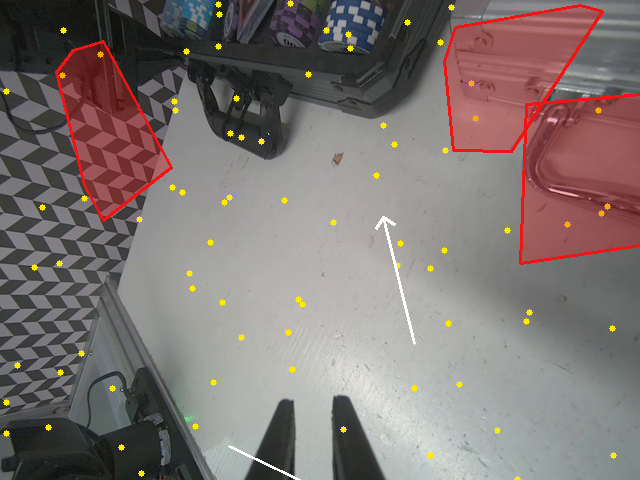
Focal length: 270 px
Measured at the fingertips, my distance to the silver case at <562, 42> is 17.0 cm.
